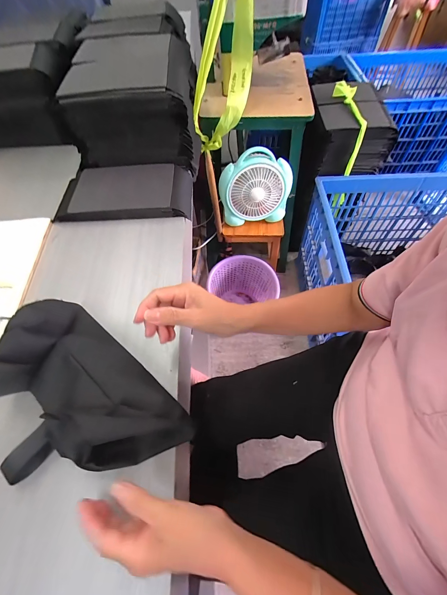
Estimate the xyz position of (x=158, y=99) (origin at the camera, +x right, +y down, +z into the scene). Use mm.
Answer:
(-128, -389, 516)

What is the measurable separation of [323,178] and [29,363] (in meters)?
1.044

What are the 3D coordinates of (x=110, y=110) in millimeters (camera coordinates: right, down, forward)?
(-228, -378, 531)

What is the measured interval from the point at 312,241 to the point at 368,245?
367 millimetres

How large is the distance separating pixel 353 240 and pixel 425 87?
132.1 centimetres

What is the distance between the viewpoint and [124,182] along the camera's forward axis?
25.88 inches

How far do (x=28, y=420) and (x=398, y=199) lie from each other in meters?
1.320

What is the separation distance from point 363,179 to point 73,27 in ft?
3.404

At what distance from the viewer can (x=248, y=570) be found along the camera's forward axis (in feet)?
0.793

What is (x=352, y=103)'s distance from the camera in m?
0.931

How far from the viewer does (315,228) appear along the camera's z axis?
1049mm

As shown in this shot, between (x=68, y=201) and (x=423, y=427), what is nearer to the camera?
(x=423, y=427)

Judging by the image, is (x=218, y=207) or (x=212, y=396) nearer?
(x=212, y=396)

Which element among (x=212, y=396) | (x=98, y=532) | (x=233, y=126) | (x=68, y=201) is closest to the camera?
(x=98, y=532)

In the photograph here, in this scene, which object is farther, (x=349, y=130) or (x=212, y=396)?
(x=349, y=130)

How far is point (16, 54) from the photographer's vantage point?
2.159 ft

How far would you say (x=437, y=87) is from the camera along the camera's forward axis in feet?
5.378

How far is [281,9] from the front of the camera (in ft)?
2.453

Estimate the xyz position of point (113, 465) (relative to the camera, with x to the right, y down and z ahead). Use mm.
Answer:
(-136, 209, 326)

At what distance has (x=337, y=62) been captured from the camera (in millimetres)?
1471

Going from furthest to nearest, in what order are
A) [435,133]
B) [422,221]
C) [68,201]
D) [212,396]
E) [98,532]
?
[435,133]
[422,221]
[68,201]
[212,396]
[98,532]

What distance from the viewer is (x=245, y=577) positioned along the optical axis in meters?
0.239

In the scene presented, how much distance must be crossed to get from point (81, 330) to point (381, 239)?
1.310m
